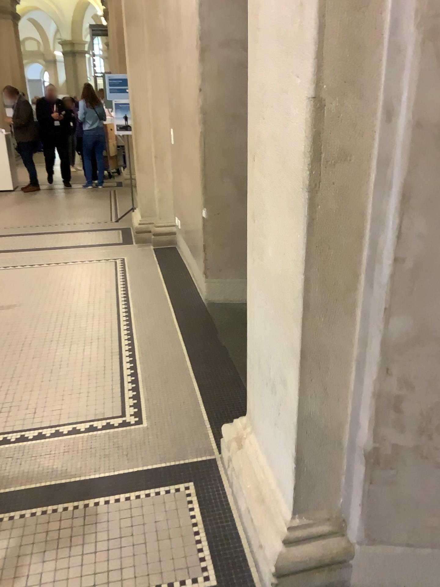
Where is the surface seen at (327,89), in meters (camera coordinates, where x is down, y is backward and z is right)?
(-0.45, -1.10, 0.24)

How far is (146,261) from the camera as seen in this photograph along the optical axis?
4871 mm

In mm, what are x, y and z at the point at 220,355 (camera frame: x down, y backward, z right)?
(399, -3074, -6)

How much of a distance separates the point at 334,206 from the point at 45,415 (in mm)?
1948

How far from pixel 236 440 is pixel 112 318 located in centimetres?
186

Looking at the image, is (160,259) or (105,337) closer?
(105,337)

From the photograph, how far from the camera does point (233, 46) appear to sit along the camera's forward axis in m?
3.23

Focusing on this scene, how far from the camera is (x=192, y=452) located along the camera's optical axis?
7.31ft

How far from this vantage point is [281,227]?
4.52 feet

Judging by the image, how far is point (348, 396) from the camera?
1.41 meters

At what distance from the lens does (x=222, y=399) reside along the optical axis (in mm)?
2621

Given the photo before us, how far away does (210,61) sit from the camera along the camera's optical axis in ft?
10.7

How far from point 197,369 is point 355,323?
169cm

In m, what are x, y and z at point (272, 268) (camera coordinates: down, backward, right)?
(-0.07, -1.49, 0.16)

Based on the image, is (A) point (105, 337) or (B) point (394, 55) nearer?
(B) point (394, 55)

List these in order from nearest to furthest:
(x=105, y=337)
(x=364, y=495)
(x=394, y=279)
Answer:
(x=394, y=279)
(x=364, y=495)
(x=105, y=337)

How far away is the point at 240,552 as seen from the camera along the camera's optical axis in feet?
5.65

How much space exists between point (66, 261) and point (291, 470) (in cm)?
398

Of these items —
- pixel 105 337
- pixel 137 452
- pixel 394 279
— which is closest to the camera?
pixel 394 279

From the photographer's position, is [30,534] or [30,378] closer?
[30,534]

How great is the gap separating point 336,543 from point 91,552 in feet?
2.80

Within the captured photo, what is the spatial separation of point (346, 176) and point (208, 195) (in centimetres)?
252

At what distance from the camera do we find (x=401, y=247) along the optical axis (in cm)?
117
